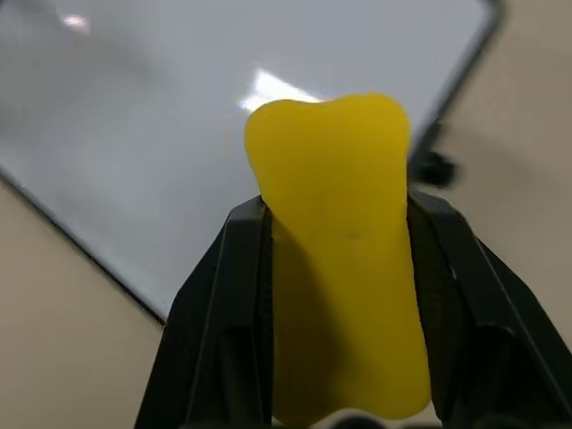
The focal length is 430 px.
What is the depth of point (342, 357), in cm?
8.4
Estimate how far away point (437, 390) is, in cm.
7.4
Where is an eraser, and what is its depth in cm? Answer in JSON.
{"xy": [333, 224], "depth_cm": 8.7}
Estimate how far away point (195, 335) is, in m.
0.061
